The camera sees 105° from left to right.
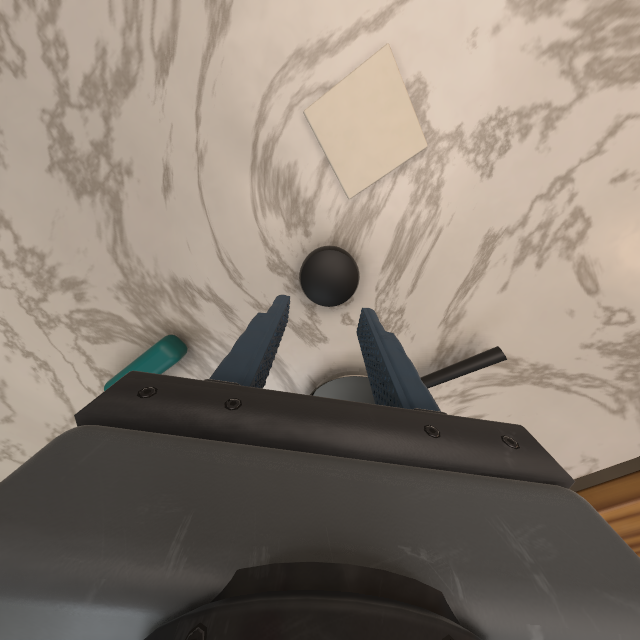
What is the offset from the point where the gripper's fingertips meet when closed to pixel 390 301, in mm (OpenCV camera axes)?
(105, -24, 168)

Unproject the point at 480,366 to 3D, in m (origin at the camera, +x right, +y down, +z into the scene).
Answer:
(0.231, 0.067, 0.351)

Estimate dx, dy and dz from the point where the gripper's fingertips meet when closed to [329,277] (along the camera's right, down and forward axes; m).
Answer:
(0.009, -0.053, 0.121)

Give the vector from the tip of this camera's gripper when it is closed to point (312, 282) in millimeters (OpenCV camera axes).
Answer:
(-14, -47, 124)

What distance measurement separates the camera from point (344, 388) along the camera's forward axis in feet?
1.432

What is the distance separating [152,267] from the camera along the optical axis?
1.194ft

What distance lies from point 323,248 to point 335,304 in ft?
0.260

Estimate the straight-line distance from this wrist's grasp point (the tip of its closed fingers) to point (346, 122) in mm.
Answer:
242

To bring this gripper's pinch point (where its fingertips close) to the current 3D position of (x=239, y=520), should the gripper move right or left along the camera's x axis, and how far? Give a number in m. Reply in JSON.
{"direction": "left", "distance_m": 0.018}

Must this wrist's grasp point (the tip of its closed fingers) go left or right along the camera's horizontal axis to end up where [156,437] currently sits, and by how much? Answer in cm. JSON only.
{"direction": "left", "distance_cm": 4.1}

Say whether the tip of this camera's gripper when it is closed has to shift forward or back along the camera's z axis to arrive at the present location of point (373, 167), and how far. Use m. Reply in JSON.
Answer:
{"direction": "forward", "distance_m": 0.095}

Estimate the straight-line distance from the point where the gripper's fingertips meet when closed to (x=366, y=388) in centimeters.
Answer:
27.2

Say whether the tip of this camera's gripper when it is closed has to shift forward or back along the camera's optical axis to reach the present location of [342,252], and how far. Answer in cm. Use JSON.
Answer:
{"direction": "forward", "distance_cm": 11.7}

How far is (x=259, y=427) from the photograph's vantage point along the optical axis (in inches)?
2.51

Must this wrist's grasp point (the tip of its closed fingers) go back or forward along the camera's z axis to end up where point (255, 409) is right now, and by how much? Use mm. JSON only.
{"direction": "back", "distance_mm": 139}

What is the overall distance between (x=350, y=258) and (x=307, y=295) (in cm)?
7.8

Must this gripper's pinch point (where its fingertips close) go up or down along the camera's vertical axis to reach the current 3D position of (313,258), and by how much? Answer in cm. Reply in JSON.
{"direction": "up", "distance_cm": 7.8}

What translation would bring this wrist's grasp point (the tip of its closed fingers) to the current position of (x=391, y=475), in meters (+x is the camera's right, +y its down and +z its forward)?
(0.013, 0.041, -0.152)

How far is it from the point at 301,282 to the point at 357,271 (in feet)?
0.258

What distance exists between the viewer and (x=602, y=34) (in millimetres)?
256
